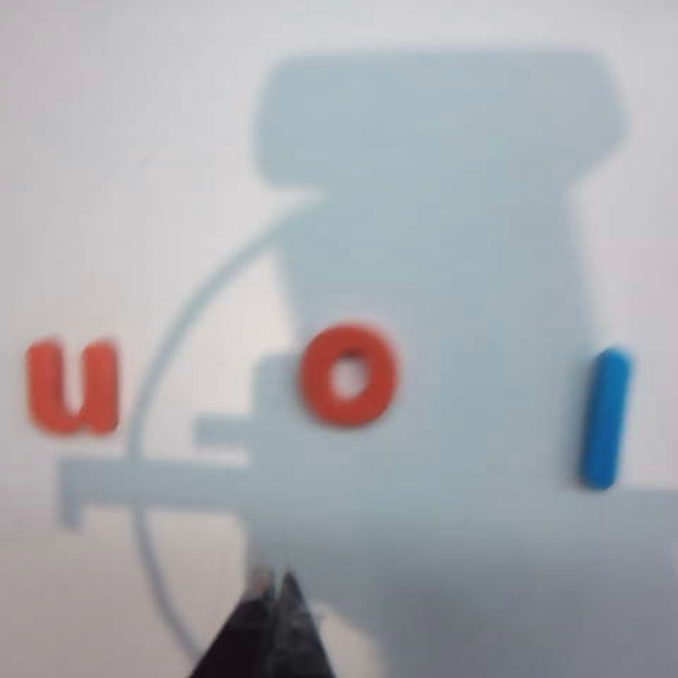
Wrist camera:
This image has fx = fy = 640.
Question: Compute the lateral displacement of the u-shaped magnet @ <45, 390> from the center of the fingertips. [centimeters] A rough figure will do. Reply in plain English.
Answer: The side-to-side move that centers the gripper on the u-shaped magnet @ <45, 390> is 7 centimeters to the left.

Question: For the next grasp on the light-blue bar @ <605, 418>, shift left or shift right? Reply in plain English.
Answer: Relative to the gripper, the light-blue bar @ <605, 418> is on the right.

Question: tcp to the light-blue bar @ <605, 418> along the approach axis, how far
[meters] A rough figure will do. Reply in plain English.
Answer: The axial distance from the jaws to the light-blue bar @ <605, 418> is 0.06 meters.

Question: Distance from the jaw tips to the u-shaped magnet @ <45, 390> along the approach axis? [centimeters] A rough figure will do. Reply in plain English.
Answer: Moving straight along its axis, the tool tip reaches the level of the u-shaped magnet @ <45, 390> after 7 centimeters.

